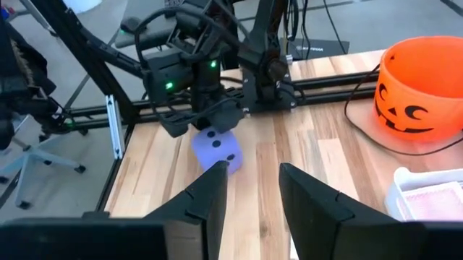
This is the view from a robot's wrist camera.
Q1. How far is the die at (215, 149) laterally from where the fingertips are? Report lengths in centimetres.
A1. 4.1 cm left, roughly.

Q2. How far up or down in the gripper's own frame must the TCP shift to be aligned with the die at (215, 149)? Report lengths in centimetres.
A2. Move the gripper 13.7 cm down.

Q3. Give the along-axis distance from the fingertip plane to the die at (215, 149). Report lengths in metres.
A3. 0.318 m along the approach axis.

